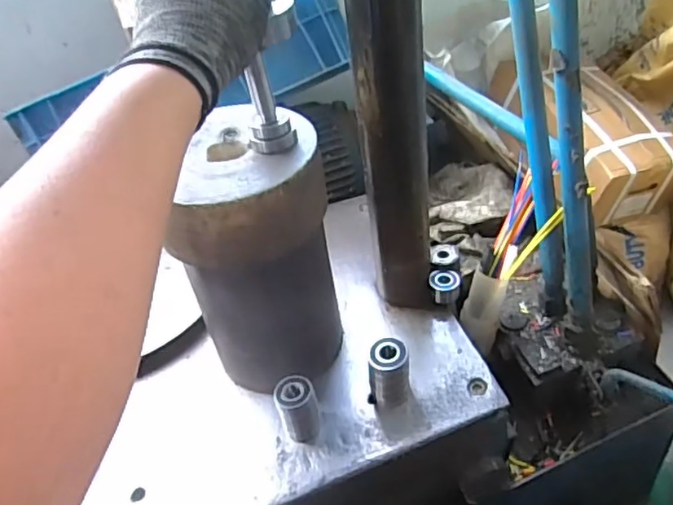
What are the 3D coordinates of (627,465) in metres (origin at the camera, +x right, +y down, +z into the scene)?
(0.429, 0.313, 0.867)

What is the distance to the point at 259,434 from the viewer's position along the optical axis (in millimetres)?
639

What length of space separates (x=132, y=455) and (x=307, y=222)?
291 mm

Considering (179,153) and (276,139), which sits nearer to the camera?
(179,153)

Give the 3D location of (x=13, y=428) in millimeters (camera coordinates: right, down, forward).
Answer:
(-104, 56, 218)

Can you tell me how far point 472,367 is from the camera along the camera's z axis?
62.7cm

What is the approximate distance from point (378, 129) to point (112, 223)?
1.051 ft

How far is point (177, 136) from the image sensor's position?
0.34 m

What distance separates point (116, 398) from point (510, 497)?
2.362 ft

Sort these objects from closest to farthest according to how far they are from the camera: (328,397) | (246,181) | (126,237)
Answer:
(126,237), (246,181), (328,397)

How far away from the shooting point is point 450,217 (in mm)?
876

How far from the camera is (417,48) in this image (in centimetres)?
50.8

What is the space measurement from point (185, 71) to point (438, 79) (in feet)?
1.78

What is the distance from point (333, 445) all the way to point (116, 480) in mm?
197

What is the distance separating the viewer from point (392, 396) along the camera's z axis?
0.61 metres

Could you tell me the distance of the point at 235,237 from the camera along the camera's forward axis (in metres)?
0.48

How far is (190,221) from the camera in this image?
478 mm

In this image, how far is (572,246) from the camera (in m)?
0.65

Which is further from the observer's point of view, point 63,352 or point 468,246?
point 468,246

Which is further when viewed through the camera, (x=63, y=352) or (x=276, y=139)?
(x=276, y=139)

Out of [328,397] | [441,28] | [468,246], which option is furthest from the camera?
[441,28]

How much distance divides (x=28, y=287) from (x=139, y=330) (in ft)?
0.20

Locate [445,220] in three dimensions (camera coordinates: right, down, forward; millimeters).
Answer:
(162, -48, 878)
